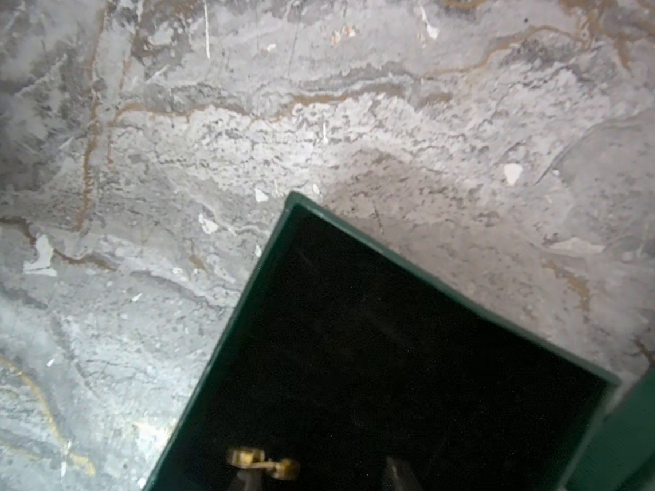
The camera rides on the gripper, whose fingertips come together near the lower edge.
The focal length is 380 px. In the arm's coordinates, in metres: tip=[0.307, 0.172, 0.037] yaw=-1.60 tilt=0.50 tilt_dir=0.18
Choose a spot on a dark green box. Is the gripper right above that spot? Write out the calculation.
Dark green box: at (363, 366)
Where the gripper would land: (338, 445)
Offset right in the picture ≈ 0.007 m
Offset up in the picture ≈ 0.023 m
Picture right, in the arm's axes = (cos(yaw), sin(yaw)) = (cos(-1.60), sin(-1.60)) = (-0.029, -1.000)
Picture up, in the arm's axes = (-sin(yaw), cos(yaw)) = (1.000, -0.029)
Move = offset right * picture right + offset up * picture up = 0.007 * (-0.029, -1.000) + 0.023 * (1.000, -0.029) = (0.023, -0.008) m
Target = tip + move = (0.307, 0.172) + (0.023, -0.008) = (0.330, 0.164) m
Distance to move = sqrt(0.023^2 + (-0.008)^2) = 0.024 m
Lined up (within 0.02 m)? 0.024 >= 0.02, so no
